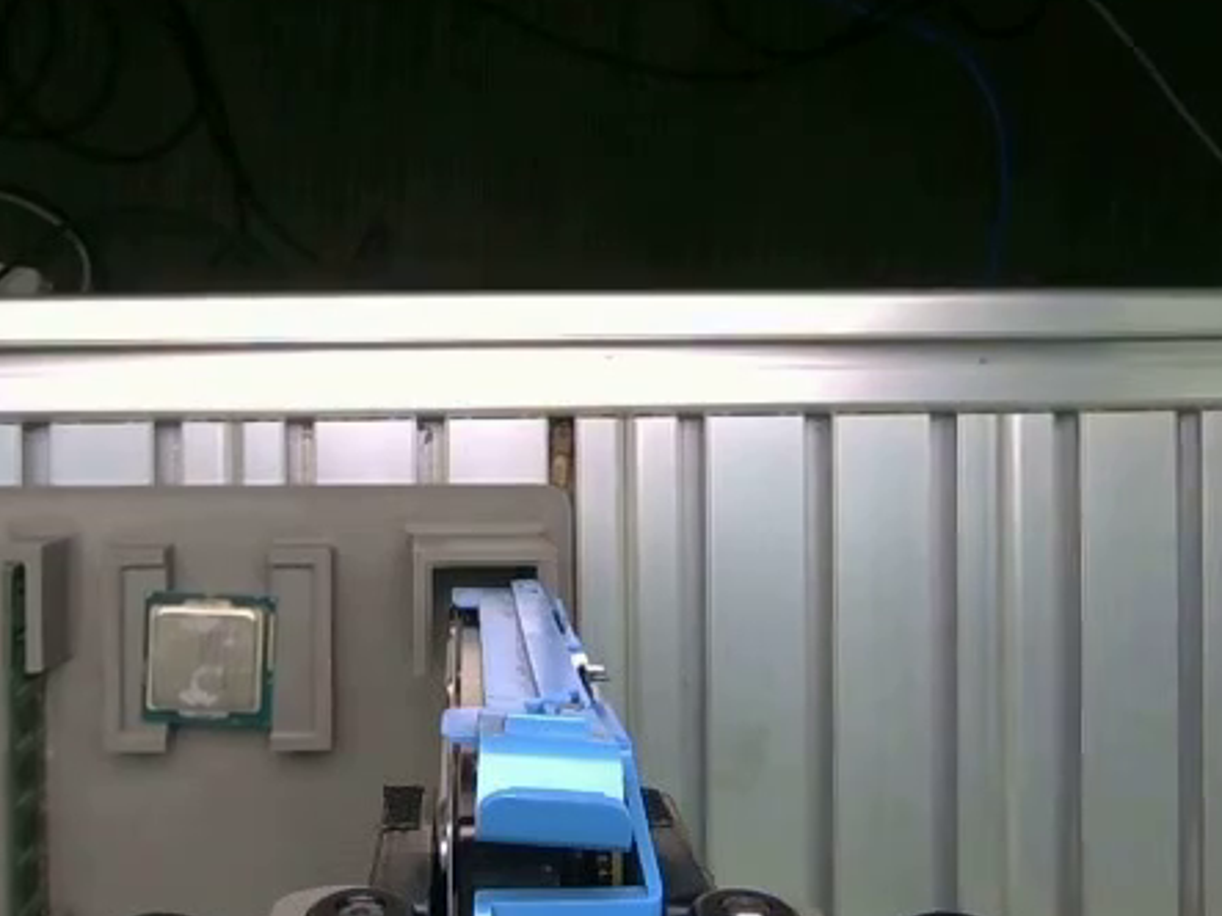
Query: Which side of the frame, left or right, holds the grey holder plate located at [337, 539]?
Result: left
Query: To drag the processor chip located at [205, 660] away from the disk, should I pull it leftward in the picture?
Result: yes
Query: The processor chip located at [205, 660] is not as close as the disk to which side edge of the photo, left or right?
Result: right
